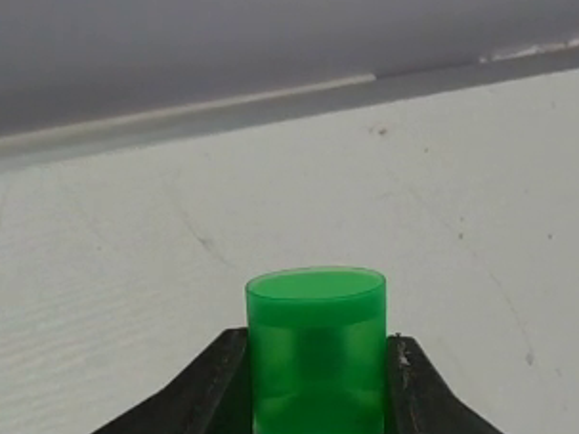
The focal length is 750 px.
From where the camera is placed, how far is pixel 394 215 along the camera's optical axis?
1.288ft

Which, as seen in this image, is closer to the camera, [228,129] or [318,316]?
[318,316]

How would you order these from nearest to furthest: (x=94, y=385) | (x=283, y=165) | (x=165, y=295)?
(x=94, y=385)
(x=165, y=295)
(x=283, y=165)

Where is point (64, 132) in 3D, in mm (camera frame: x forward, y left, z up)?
(396, 115, 42)

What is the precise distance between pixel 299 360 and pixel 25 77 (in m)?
0.293

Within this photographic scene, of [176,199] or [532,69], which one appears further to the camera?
[532,69]

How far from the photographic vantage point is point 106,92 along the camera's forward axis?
0.404 m

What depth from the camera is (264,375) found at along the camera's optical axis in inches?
5.25

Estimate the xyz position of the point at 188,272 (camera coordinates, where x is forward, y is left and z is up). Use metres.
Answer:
(0.347, 0.046, -0.026)

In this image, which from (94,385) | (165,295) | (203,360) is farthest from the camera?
(165,295)

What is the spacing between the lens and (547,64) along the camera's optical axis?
20.09 inches

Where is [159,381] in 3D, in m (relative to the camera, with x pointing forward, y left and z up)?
(0.311, 0.053, -0.068)

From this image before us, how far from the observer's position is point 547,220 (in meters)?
0.410

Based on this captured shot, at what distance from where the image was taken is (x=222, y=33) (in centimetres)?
40.8

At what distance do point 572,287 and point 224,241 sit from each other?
182 millimetres

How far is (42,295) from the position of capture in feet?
1.075

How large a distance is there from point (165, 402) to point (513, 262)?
0.311 meters

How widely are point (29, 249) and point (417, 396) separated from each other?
0.890 feet

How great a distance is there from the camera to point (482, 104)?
465mm

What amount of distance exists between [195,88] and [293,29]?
0.208 feet

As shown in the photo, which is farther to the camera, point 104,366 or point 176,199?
point 176,199

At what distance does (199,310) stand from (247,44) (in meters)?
0.162

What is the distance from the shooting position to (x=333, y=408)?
0.429 feet
